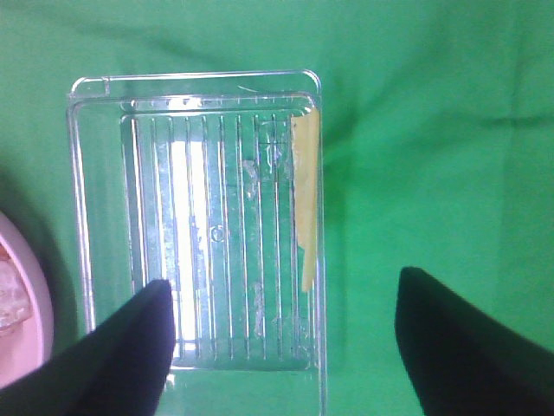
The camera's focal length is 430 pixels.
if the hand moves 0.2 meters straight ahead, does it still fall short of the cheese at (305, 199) No.
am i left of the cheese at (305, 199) Yes.
